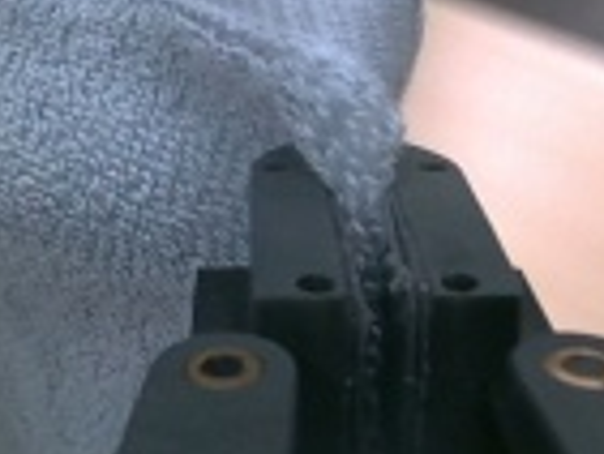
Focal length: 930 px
What's the camera's distance to the point at (374, 413)? (in inches) Answer in JSON.
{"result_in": 3.4}
For this image, determine the depth of the point at (439, 23). (in inches) Answer in JSON.
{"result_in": 23.7}
distance from camera to the point at (439, 62)? (in inches) Answer in JSON.
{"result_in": 22.2}
In this image, is the point at (259, 92) over 7in away from the camera? Answer in JSON.
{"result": false}
Could you estimate how far the point at (533, 87) is from the camera? (in inches) Answer in JSON.
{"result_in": 21.1}
Guess how far the point at (499, 143) is from the lens. (in inches) Answer in JSON.
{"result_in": 19.5}
Find the distance between the point at (379, 447) and the camera. (in inches) Answer in JSON.
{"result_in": 3.4}
